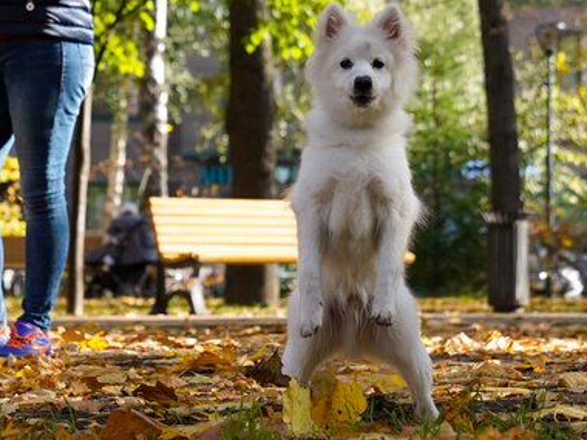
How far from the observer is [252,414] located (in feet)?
16.5

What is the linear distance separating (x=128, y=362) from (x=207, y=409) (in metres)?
2.31

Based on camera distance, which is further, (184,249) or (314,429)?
(184,249)

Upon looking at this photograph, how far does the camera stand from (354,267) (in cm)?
553

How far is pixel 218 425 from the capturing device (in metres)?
4.97

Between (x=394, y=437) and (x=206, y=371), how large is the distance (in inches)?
99.9

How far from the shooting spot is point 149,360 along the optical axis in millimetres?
7962

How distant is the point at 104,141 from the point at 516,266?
40.6m

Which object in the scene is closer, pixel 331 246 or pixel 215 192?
pixel 331 246

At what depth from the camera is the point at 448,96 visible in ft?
115

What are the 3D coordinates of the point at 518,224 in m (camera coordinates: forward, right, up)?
(16.75, 2.27, -0.05)

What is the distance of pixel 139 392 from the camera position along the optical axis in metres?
5.92

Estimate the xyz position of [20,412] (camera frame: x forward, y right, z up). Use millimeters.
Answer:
(5550, -910, -644)

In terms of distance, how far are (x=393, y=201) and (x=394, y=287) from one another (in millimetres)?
326

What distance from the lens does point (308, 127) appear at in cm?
591

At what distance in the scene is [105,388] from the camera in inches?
256

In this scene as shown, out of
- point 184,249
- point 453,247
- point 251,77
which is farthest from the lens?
point 453,247

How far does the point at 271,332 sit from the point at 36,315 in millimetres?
3652

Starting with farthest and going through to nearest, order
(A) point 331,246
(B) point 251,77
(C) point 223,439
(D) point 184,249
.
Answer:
(B) point 251,77 > (D) point 184,249 > (A) point 331,246 > (C) point 223,439

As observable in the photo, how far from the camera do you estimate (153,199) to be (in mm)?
15037

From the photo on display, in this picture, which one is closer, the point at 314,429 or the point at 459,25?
the point at 314,429

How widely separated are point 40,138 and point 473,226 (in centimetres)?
2260

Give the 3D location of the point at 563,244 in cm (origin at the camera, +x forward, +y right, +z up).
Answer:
(3077, 501, -46)
